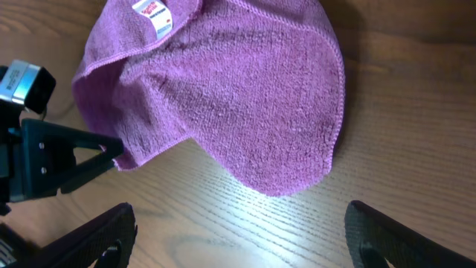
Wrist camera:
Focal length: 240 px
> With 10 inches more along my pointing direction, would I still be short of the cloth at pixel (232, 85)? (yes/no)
no
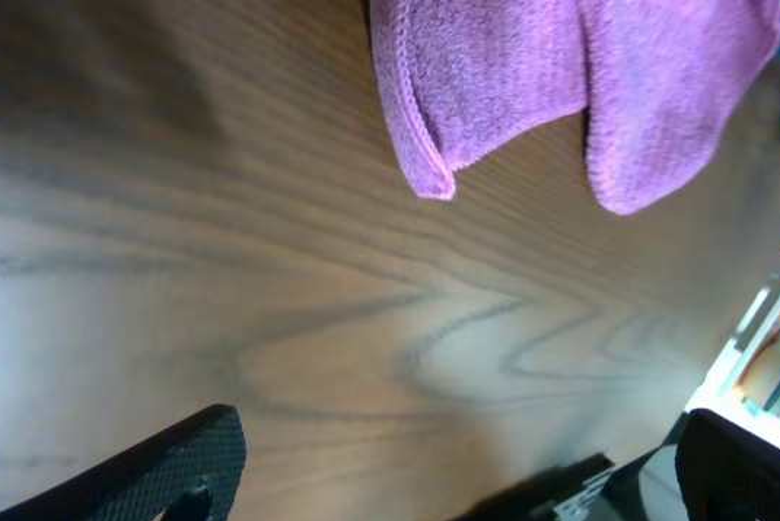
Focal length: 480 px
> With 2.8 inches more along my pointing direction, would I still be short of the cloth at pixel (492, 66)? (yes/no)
yes
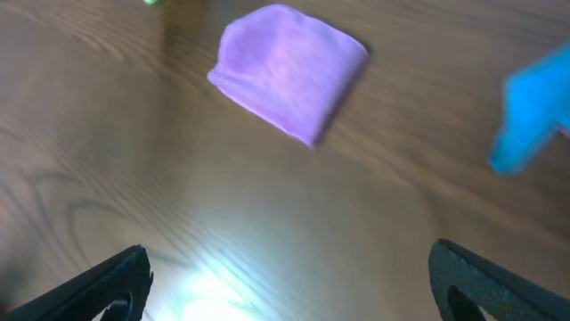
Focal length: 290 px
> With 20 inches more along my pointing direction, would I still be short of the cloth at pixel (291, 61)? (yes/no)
no
